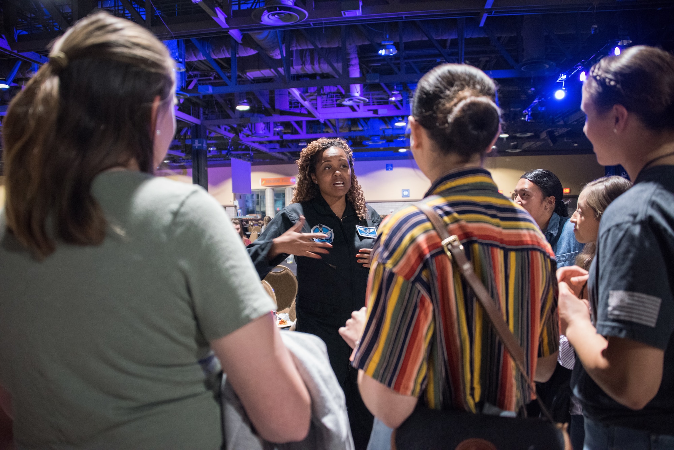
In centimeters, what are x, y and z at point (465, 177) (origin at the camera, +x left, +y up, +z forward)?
(-33, 12, 106)

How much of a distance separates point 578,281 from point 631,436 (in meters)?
0.50

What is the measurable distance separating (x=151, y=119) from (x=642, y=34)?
757cm

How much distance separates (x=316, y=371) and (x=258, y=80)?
9.93 m

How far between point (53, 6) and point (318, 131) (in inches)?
357

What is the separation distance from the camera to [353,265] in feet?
8.12

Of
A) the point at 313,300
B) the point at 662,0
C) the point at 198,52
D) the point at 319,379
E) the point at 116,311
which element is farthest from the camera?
the point at 198,52

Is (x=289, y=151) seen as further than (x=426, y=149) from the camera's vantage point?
Yes

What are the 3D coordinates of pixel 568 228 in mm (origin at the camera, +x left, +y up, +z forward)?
(-1764, -23, 3182)

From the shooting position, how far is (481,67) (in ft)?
29.7

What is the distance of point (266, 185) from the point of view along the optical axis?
17.0 metres

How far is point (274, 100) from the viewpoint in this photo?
36.0 feet

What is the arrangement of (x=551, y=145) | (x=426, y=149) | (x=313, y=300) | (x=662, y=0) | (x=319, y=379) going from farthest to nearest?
(x=551, y=145) > (x=662, y=0) > (x=313, y=300) > (x=426, y=149) > (x=319, y=379)

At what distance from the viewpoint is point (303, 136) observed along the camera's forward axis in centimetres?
1352

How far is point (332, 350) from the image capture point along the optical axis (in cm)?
234

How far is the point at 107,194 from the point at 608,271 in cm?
108

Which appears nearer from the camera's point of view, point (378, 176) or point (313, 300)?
point (313, 300)

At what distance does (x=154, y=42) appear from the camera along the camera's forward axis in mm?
801

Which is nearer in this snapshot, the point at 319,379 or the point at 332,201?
the point at 319,379

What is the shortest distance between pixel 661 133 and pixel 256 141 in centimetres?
1433

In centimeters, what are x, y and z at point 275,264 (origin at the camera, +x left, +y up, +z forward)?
(32, -21, 215)

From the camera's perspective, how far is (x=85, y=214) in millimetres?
686

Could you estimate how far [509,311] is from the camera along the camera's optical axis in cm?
104
